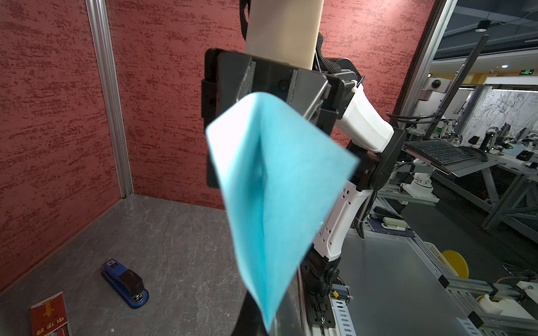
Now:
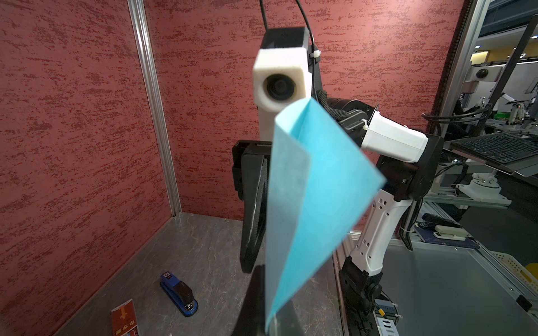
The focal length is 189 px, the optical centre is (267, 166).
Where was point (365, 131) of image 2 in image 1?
moved
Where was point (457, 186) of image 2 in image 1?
[401, 184]
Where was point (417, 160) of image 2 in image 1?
[382, 150]
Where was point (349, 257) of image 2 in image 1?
[311, 244]
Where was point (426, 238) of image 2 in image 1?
[375, 228]
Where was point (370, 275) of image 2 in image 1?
[329, 260]
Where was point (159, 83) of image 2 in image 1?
[112, 38]
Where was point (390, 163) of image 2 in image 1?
[358, 154]
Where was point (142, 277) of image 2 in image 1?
[77, 267]
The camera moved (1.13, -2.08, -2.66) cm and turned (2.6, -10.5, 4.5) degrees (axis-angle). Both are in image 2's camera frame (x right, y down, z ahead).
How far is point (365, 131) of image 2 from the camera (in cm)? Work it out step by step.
Match in image 1: it moved, so can't triangulate
Estimated depth ≈ 29.0 cm
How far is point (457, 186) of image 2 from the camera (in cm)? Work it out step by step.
Match in image 1: (401, 184)
Lens distortion: small
With the camera's turn undone = (401, 184) rotated by (-2.6, 10.5, -4.5) degrees = (464, 183)
Parallax in x = 464 - 457 = 7 px, too small to triangulate
Estimated depth ≈ 106.9 cm
